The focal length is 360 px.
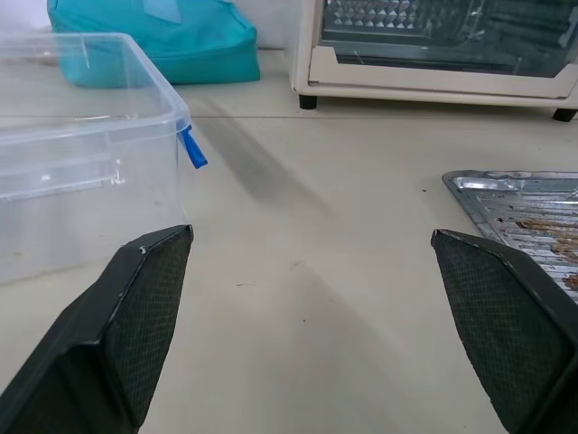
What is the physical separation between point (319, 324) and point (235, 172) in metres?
0.14

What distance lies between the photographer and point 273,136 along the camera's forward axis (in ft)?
1.01

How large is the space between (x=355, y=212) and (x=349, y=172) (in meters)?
0.05

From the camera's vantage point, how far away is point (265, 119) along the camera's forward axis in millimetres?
337

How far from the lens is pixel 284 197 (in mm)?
235

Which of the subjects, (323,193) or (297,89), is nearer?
(323,193)

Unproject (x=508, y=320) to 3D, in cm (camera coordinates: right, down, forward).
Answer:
(4.4, 2.0, 6.9)

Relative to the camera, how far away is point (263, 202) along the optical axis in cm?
22.9

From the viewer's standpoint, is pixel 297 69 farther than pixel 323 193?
Yes

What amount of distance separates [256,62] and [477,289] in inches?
15.73

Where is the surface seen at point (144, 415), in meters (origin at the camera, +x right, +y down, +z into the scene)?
(-0.029, 0.039, 0.070)

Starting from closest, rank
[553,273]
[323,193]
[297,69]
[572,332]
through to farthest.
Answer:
[572,332], [553,273], [323,193], [297,69]

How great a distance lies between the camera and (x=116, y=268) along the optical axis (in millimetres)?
70

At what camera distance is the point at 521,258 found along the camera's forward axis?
74 mm

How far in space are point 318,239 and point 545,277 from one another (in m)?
0.14

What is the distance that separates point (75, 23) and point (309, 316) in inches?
15.42

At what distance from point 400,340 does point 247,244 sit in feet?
0.30

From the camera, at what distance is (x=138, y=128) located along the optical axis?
5.70 inches

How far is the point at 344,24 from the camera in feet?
1.51

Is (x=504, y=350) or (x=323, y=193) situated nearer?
(x=504, y=350)

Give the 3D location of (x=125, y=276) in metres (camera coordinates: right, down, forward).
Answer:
(-0.031, 0.011, 0.067)

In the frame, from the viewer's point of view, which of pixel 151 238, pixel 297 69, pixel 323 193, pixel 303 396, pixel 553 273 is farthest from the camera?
pixel 297 69

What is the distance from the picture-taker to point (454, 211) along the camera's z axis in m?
0.23
